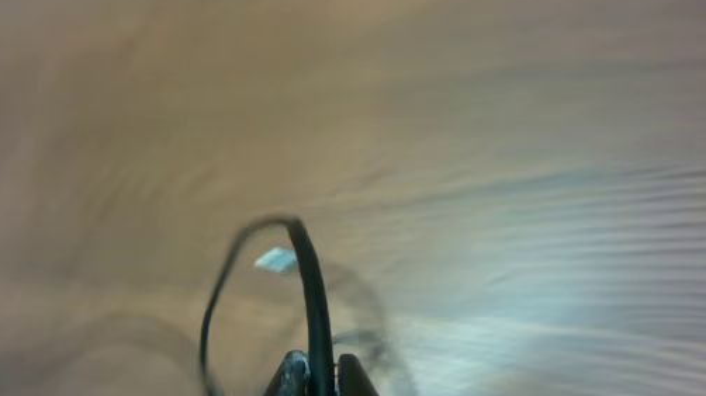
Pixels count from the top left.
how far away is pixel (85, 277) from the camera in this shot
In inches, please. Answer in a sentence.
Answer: Pixel (85, 277) sits 19 inches from the camera.
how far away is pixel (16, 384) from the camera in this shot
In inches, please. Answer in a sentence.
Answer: Pixel (16, 384) sits 18 inches from the camera.
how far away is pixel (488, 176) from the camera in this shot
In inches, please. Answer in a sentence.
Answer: Pixel (488, 176) sits 15 inches from the camera.
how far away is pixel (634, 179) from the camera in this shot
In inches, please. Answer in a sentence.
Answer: Pixel (634, 179) sits 14 inches from the camera.
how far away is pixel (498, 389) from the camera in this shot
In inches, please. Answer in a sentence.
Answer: Pixel (498, 389) sits 13 inches from the camera.
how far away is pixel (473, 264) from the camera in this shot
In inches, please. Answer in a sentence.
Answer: Pixel (473, 264) sits 14 inches from the camera.
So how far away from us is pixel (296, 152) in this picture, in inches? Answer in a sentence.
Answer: Pixel (296, 152) lies at roughly 18 inches from the camera.
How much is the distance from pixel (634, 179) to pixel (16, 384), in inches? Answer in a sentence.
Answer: The straight-line distance between pixel (634, 179) and pixel (16, 384) is 24 inches.
